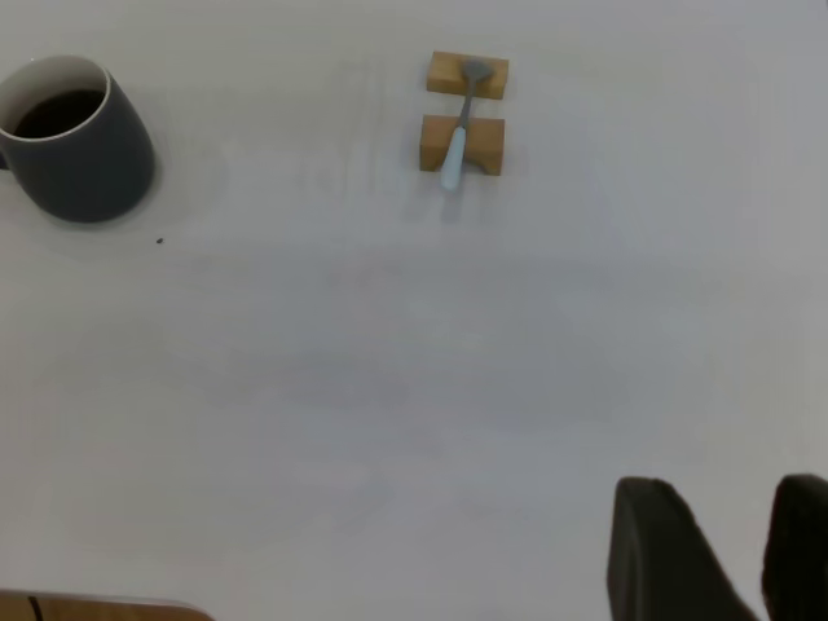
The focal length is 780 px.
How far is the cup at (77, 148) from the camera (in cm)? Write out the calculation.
Physical span ≈ 11.1 cm
Edge pixels: (77, 57), (77, 221)
Span in the image = 221 − 57 = 164 px
Distance from the camera = focal length × physical span / span in the image = 780 × 11.1 / 164 = 52.8 cm
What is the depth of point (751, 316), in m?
0.521
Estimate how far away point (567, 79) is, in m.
0.624
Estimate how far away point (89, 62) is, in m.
0.533
